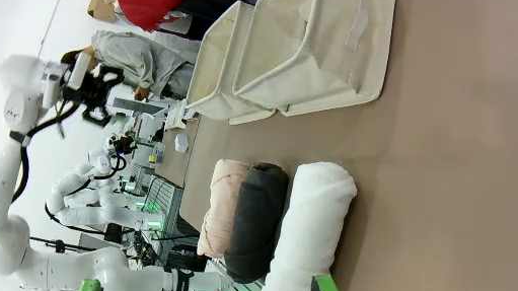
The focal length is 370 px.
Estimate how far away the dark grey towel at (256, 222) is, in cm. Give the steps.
Physical size ≈ 20.6 cm
Edge pixels: (242, 282), (270, 165)
Apparent size = √((270 - 242)² + (282 - 165)²) = 120 px
Distance = focal length × physical size / apparent size = 370 × 20.6 / 120 = 63.5 cm
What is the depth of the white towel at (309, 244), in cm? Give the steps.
Physical size ≈ 7.1 cm
Edge pixels: (280, 234), (333, 252)
Apparent size = √((333 - 280)² + (252 - 234)²) = 56 px
Distance = focal length × physical size / apparent size = 370 × 7.1 / 56 = 46.9 cm
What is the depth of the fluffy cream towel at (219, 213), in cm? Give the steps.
Physical size ≈ 21.0 cm
Edge pixels: (208, 256), (233, 160)
Apparent size = √((233 - 208)² + (256 - 160)²) = 99 px
Distance = focal length × physical size / apparent size = 370 × 21.0 / 99 = 78.5 cm
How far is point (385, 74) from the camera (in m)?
0.45
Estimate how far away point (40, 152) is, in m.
4.82
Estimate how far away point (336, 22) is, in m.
0.41
